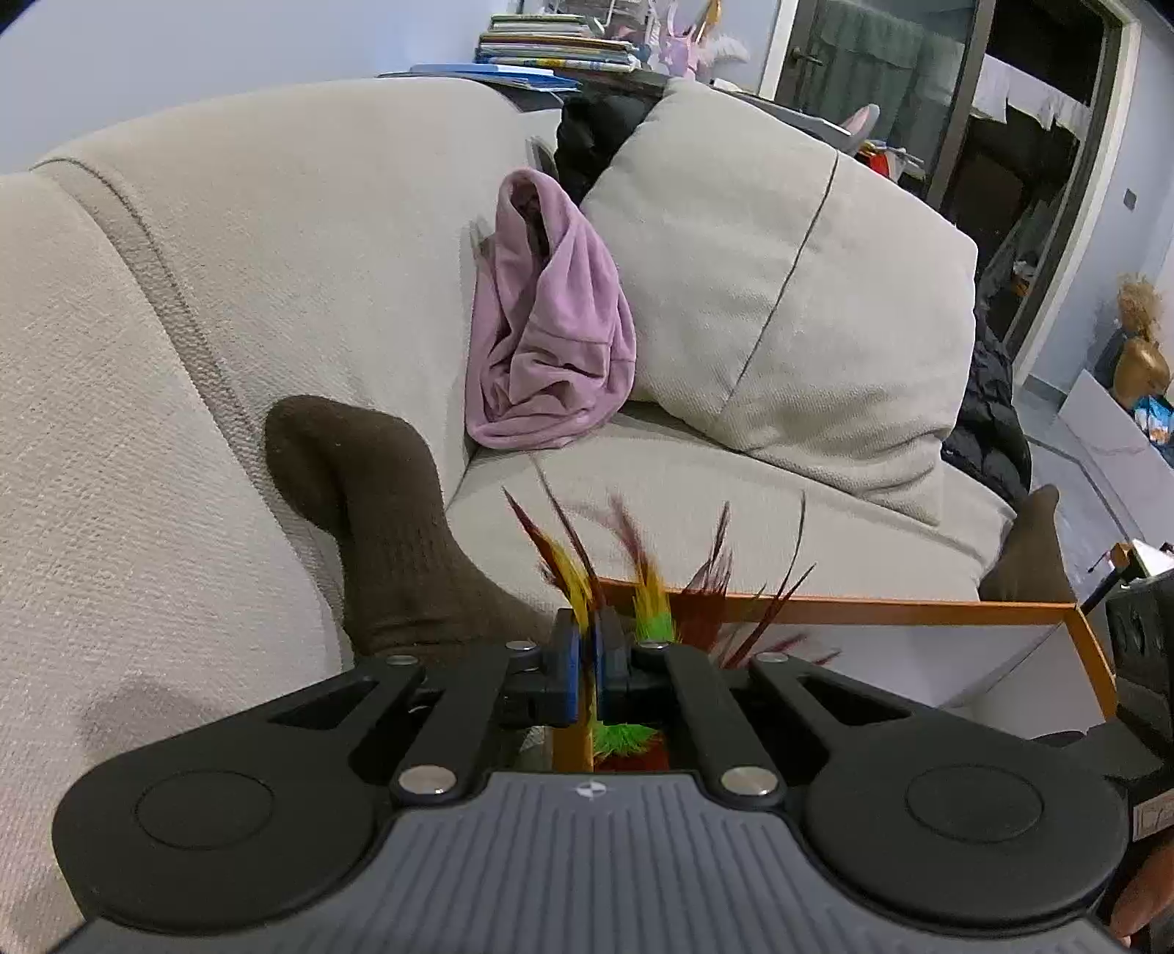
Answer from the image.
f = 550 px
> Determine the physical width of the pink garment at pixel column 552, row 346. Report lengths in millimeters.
127 mm.
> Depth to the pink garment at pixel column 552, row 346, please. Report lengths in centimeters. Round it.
38 cm.
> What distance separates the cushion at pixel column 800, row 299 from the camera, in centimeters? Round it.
43 cm.
